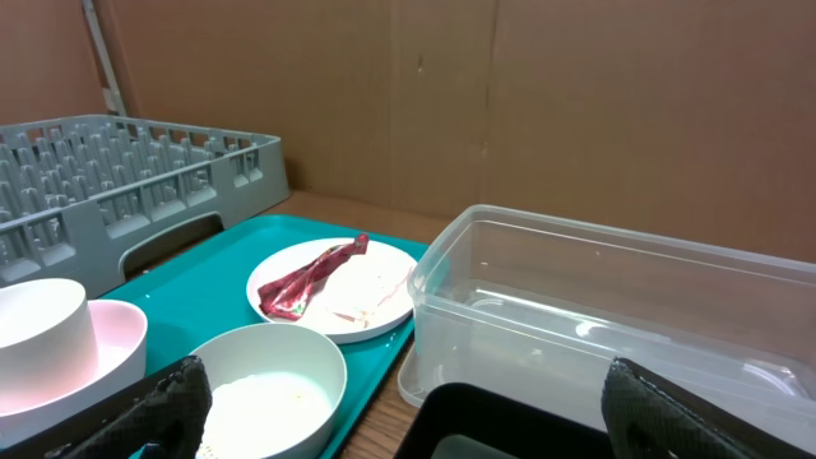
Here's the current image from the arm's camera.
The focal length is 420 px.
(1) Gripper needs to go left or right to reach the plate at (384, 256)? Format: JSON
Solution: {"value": "left"}
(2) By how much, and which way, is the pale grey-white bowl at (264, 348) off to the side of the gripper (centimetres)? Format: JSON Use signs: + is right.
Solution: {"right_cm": -11.3}
